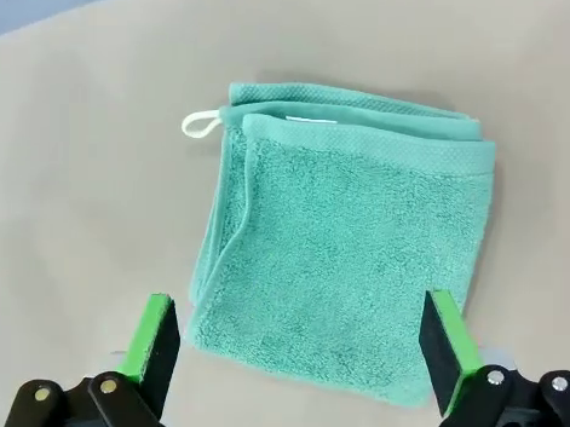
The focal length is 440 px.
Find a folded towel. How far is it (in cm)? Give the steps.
Pixel: (345, 235)
Edges: (309, 380), (369, 95)
Apparent size = sqrt((369 - 309)^2 + (380 - 95)^2) = 291 px
Real size ≈ 17.8 cm
Distance from the camera = focal length * real size / apparent size = 440 * 17.8 / 291 = 26.9 cm
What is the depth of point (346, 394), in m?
0.290
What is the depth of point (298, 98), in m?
0.276
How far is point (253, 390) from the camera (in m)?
0.317
